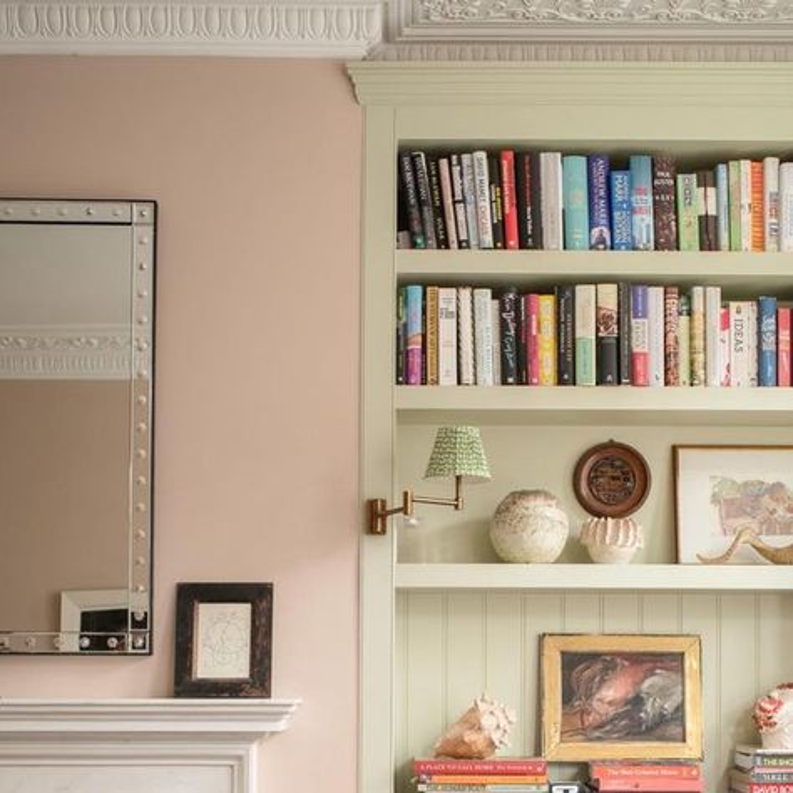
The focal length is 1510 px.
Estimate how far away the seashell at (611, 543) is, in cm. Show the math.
Edges: (580, 540), (643, 540)
Actual span ≈ 14.1 cm
Apparent span = 643 − 580 = 63 px
Depth = focal length × actual span / apparent span = 1510 × 14.1 / 63 = 338.0 cm
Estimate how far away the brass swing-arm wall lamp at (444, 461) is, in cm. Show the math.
Edges: (372, 535), (479, 428)
Actual span ≈ 31.9 cm
Apparent span = √((479 − 372)² + (535 − 428)²) = 151 px
Depth = focal length × actual span / apparent span = 1510 × 31.9 / 151 = 319.0 cm
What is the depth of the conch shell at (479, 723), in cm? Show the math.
Edges: (496, 700), (444, 757)
Actual span ≈ 16.8 cm
Apparent span = √((496 − 444)² + (757 − 700)²) = 77 px
Depth = focal length × actual span / apparent span = 1510 × 16.8 / 77 = 329.5 cm
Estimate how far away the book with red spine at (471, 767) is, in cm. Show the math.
Edges: (412, 766), (546, 765)
Actual span ≈ 29.0 cm
Apparent span = √((546 − 412)² + (766 − 765)²) = 134 px
Depth = focal length × actual span / apparent span = 1510 × 29.0 / 134 = 326.8 cm
